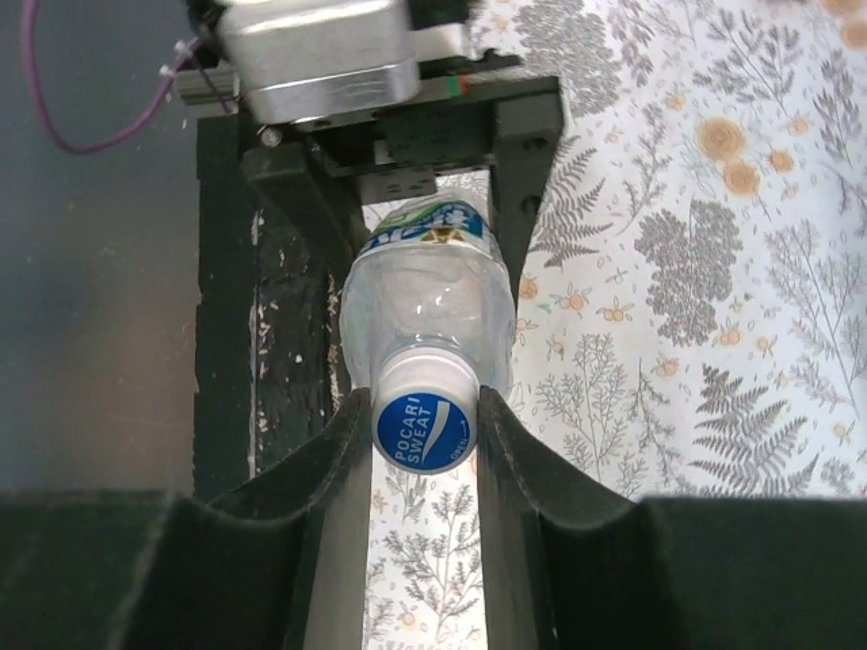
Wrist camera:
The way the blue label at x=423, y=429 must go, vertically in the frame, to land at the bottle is up.
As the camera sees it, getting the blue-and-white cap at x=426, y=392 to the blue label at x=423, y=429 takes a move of 0.001m to the left, 0.010m down and 0.004m forward.
